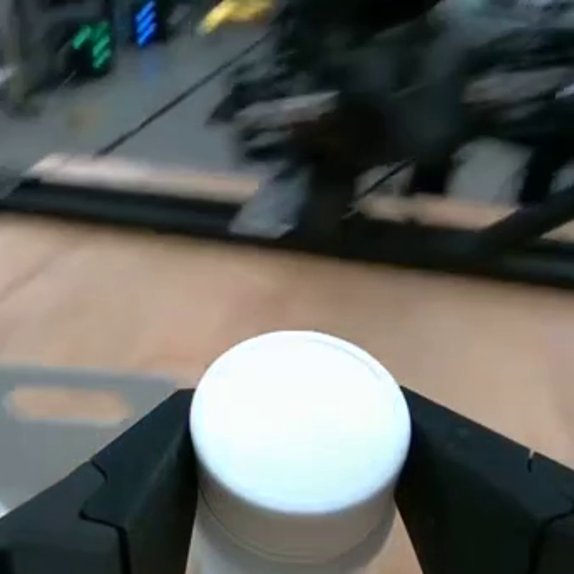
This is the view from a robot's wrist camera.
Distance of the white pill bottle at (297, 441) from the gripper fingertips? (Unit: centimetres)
2.8
